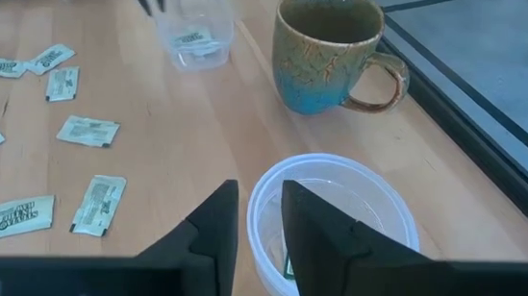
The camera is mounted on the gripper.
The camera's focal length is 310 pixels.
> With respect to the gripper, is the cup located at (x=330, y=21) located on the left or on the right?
Right
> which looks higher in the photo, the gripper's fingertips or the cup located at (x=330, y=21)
The cup located at (x=330, y=21)
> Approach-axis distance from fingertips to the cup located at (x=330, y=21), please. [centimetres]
Approx. 26.4 centimetres
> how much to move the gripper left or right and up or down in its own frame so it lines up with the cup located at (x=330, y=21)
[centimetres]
10.0 centimetres to the right, 6.4 centimetres up
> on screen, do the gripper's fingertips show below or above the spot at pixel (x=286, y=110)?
Below
